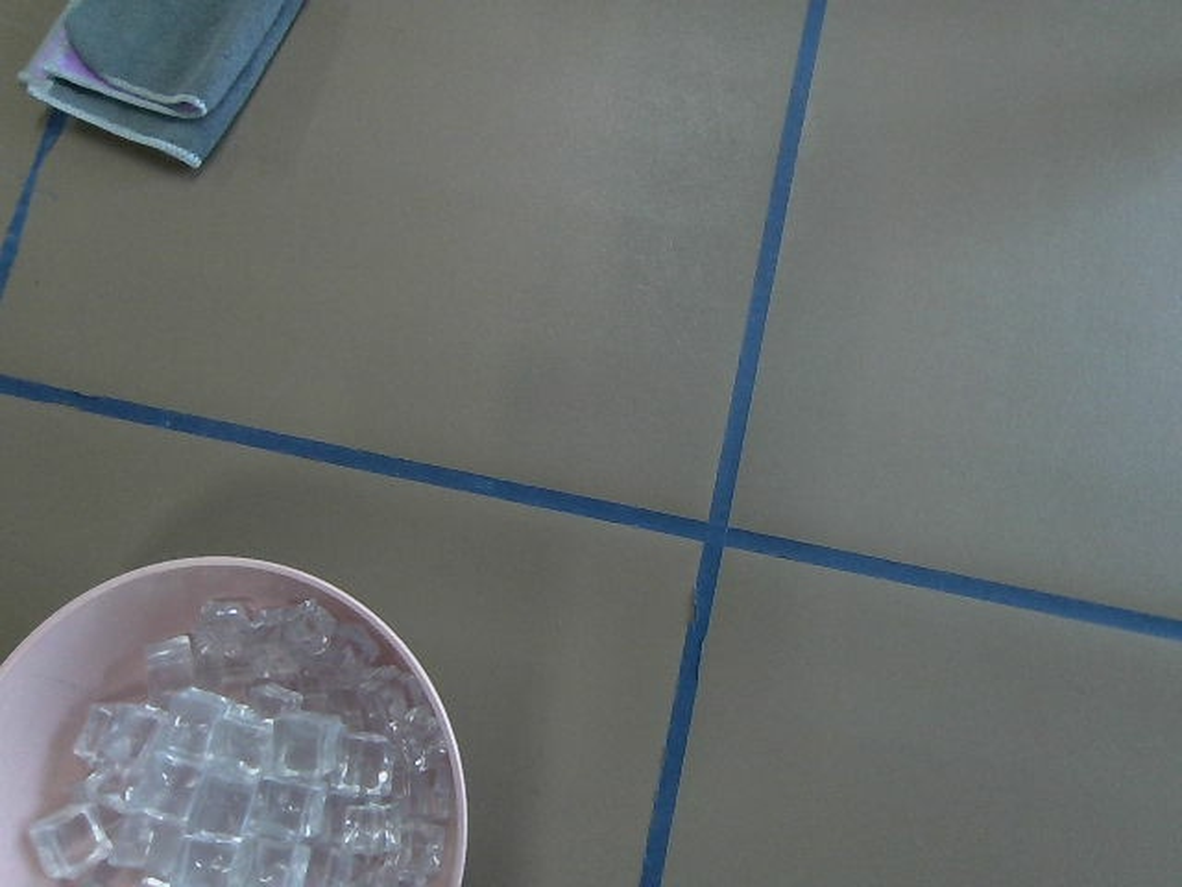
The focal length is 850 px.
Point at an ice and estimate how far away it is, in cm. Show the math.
Position in the image: (71, 841)
Edges: (39, 855), (102, 828)
Apparent size = sqrt((102 - 39)^2 + (855 - 828)^2) = 69 px
Physical size ≈ 2.7 cm
Depth = focal length * physical size / apparent size = 850 * 2.7 / 69 = 33.3 cm
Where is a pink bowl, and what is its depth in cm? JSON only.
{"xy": [80, 660], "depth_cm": 36.2}
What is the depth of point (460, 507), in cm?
43.9
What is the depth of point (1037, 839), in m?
0.409
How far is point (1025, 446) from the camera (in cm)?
44.4
